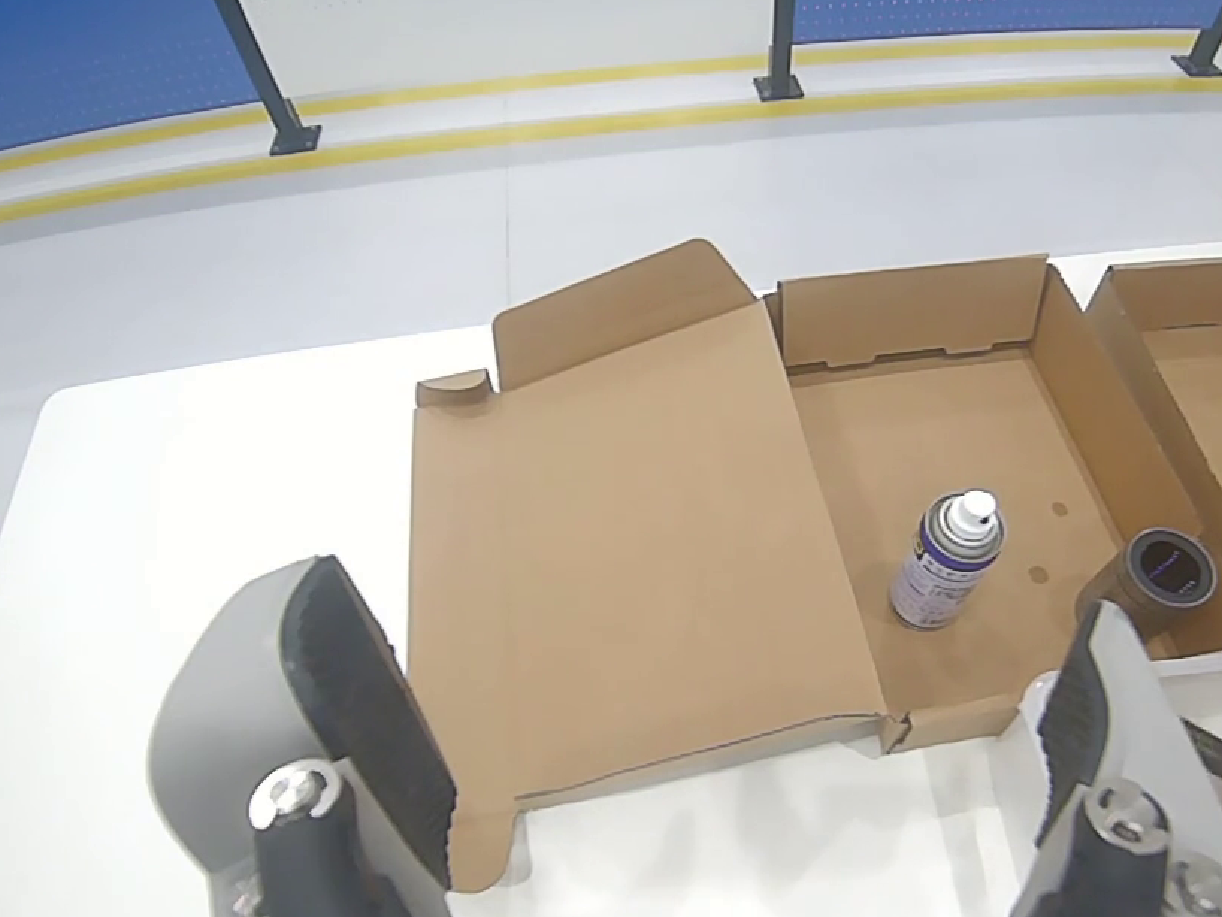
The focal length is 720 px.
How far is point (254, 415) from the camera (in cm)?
53.5
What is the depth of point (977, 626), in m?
0.455
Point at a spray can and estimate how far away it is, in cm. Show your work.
Location: (943, 560)
Opposite edges: (917, 546), (985, 574)
Apparent size = √((985 - 917)² + (574 - 546)²) = 74 px
Actual size ≈ 3.8 cm
Depth = focal length · actual size / apparent size = 720 · 3.8 / 74 = 37.0 cm
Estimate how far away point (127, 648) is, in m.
0.449
